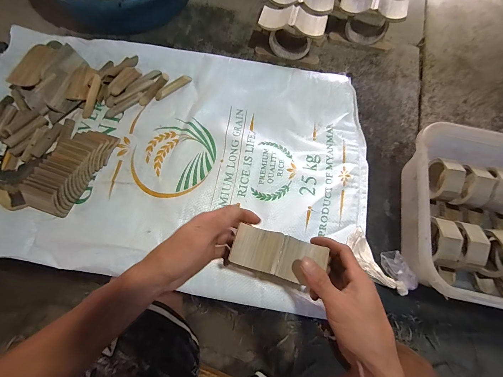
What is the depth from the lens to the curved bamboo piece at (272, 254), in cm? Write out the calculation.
Opposite edges: (233, 242), (327, 269)
Real size across the view ≈ 12.1 cm
Apparent size = √((327 − 233)² + (269 − 242)²) = 98 px
Focal length ≈ 260 px
Depth = focal length × real size ÷ apparent size = 260 × 12.1 ÷ 98 = 32.1 cm
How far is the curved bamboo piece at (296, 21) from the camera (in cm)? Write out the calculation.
Opposite edges: (260, 14), (326, 25)
Real size across the view ≈ 12.0 cm
Apparent size = √((326 − 260)² + (25 − 14)²) = 67 px
Depth = focal length × real size ÷ apparent size = 260 × 12.0 ÷ 67 = 46.6 cm
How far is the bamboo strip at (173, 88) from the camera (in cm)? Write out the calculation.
Opposite edges: (155, 98), (189, 76)
Real size across the view ≈ 7.9 cm
Apparent size = √((189 − 155)² + (98 − 76)²) = 40 px
Depth = focal length × real size ÷ apparent size = 260 × 7.9 ÷ 40 = 51.4 cm
